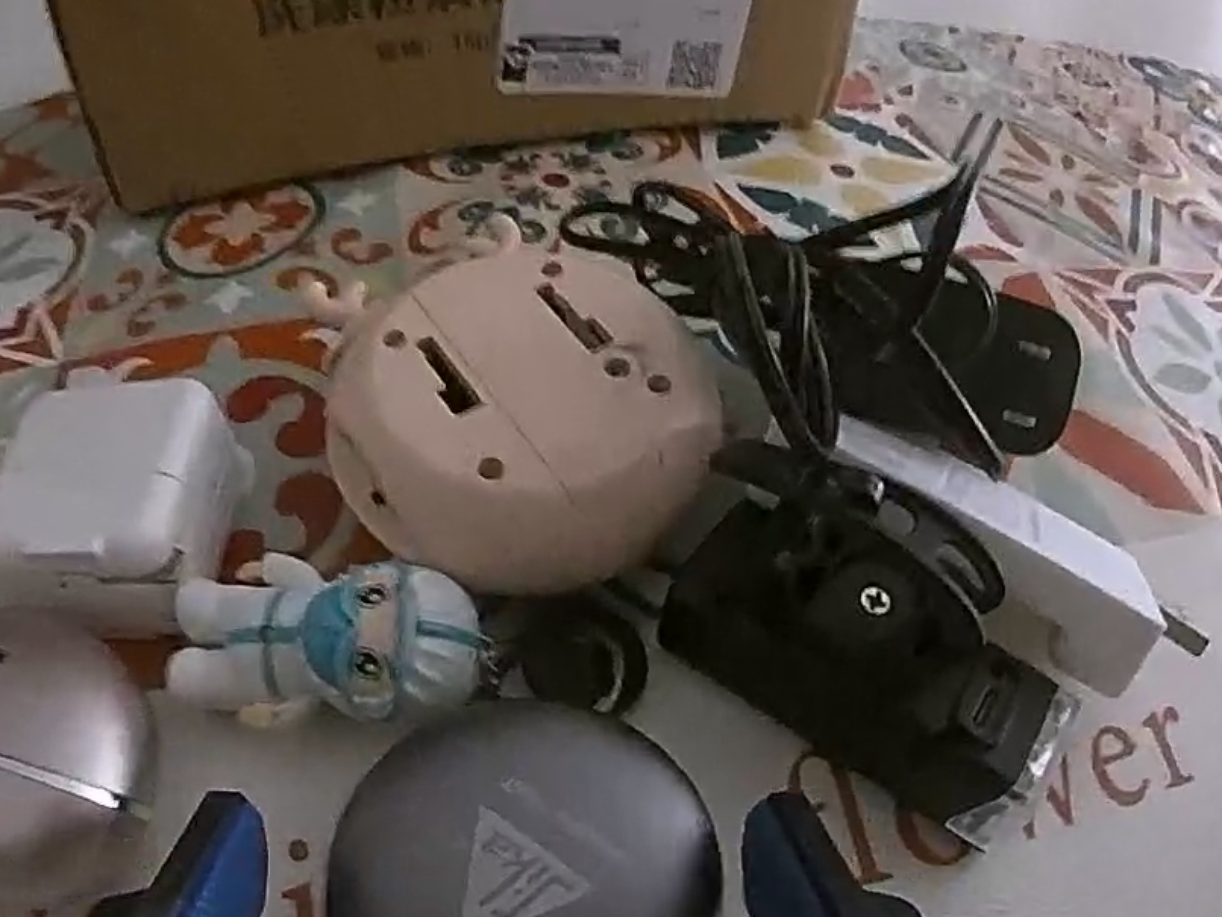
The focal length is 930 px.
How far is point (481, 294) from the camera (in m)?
0.168
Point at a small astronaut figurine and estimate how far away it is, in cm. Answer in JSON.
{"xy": [347, 643], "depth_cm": 14.0}
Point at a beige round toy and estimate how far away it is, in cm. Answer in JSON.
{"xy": [522, 438], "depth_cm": 15.1}
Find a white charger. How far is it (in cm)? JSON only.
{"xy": [105, 491], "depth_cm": 15.3}
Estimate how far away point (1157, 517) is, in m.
0.179
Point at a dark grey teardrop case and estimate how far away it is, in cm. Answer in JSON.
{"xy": [522, 901], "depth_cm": 11.1}
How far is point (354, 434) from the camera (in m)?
0.157
